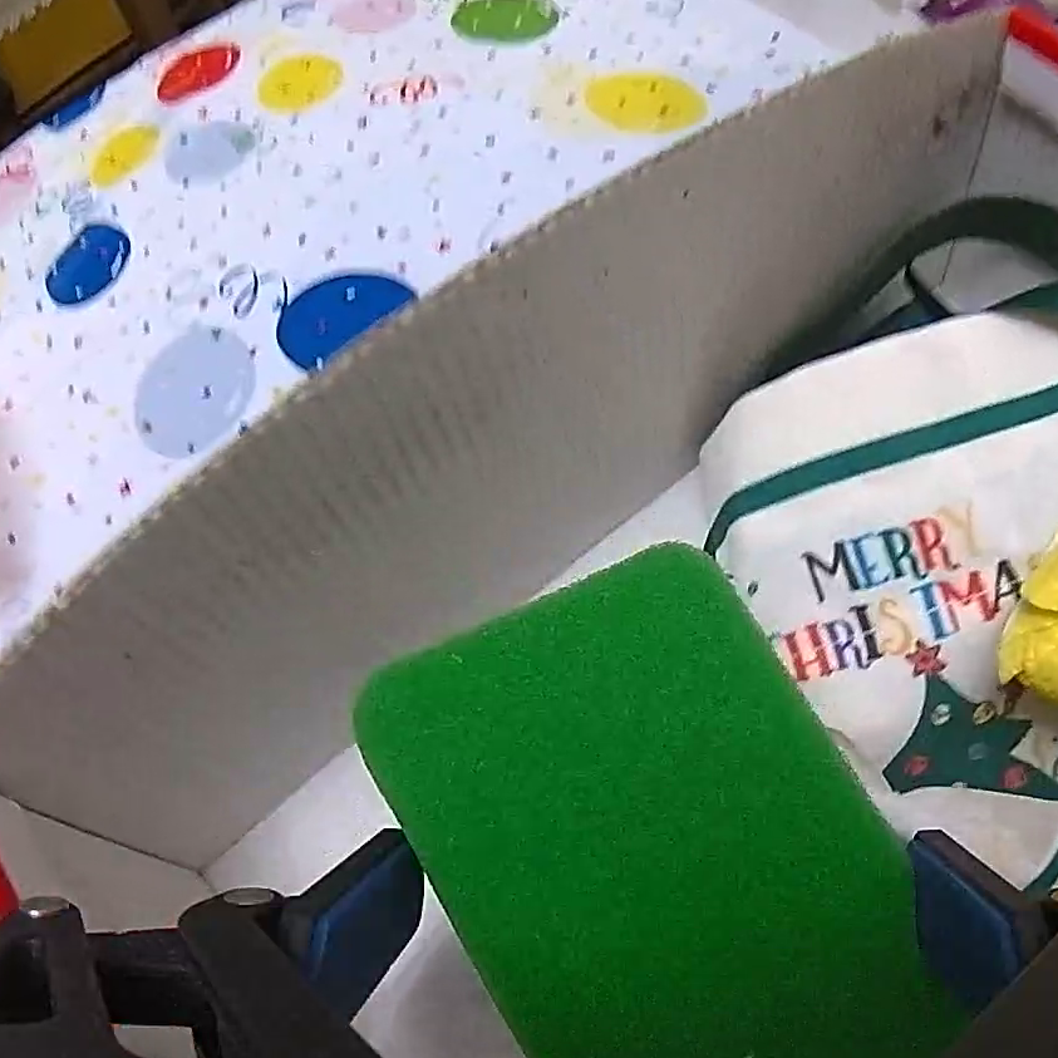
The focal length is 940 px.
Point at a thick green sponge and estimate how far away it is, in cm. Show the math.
Position in the image: (634, 850)
Opposite edges: (499, 1012), (816, 716)
Span in the image = √((816 − 499)² + (1012 − 716)²) = 434 px
Physical span ≈ 6.3 cm
Distance from the camera = focal length × physical span ÷ span in the image = 940 × 6.3 ÷ 434 = 13.6 cm
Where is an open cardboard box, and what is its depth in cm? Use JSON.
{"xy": [472, 387], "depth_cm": 16.3}
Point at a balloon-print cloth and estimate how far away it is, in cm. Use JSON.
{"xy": [195, 198], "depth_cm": 30.3}
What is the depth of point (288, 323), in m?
0.276
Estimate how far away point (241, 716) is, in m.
0.178
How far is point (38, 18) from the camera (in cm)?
109.6
